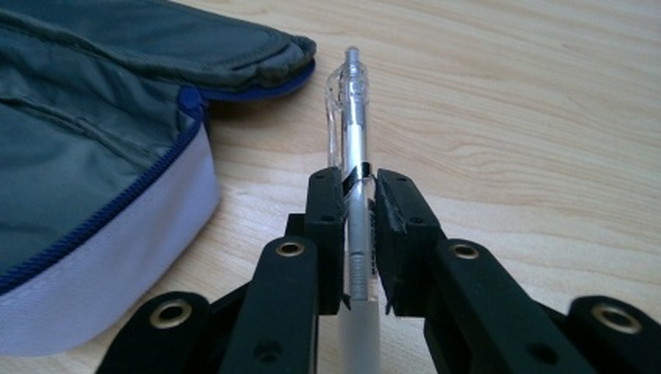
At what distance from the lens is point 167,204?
0.126 meters

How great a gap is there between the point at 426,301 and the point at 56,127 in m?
0.199

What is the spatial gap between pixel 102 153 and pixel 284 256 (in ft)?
0.480

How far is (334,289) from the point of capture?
7.8 cm

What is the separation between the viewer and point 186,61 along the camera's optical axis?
0.160 meters

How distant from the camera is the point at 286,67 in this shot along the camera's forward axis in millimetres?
169

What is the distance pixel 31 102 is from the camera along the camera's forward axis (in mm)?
180

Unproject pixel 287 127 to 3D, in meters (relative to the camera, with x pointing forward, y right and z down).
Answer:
(0.193, -0.024, -0.034)

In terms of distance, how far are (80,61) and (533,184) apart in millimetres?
242

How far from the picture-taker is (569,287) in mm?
149

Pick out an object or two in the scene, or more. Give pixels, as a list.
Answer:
- clear pen (353, 117)

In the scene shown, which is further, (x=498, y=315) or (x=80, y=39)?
(x=80, y=39)

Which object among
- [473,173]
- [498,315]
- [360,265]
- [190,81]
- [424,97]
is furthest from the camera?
[424,97]

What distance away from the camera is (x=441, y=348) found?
0.224ft

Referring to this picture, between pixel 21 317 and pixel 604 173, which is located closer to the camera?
pixel 21 317

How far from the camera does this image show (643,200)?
0.582 feet

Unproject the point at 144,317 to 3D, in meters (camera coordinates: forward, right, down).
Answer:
(0.056, -0.031, 0.022)

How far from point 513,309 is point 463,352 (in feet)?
0.049
